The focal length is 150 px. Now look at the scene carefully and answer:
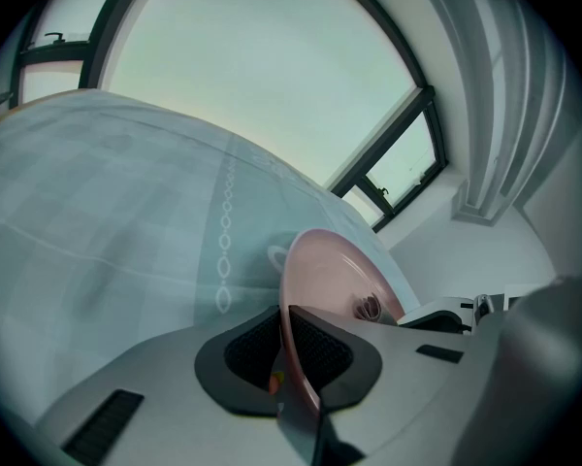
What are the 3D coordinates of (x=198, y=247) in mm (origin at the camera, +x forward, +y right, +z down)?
(111, -78, 12)

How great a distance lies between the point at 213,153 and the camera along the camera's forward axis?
9.17 inches

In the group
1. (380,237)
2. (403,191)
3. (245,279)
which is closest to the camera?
(245,279)

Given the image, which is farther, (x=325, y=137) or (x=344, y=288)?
(x=325, y=137)

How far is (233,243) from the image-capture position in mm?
138

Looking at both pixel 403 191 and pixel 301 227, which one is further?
pixel 403 191

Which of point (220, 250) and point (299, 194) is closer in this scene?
point (220, 250)

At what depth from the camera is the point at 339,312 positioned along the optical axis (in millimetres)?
161

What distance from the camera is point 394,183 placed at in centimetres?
116.5

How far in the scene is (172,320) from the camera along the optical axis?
2.60 inches

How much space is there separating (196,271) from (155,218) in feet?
0.198

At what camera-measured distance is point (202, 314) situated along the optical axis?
81 mm

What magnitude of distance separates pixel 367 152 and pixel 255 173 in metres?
0.926

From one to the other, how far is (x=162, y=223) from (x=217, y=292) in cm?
7.6

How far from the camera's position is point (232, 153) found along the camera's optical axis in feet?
0.922

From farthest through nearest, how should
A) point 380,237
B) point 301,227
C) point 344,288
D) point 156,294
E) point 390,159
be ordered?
1. point 380,237
2. point 390,159
3. point 301,227
4. point 344,288
5. point 156,294

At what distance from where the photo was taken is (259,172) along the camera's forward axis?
0.298 m

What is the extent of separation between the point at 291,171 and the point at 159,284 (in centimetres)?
47.3

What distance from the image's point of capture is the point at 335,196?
2.069 feet

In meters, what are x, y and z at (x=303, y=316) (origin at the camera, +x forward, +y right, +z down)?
(0.092, 0.009, 0.056)

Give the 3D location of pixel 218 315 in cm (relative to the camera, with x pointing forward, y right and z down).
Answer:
(8.8, -5.0, 5.8)

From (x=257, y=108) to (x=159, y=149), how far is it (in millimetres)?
671

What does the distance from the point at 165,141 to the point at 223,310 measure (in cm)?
26.7
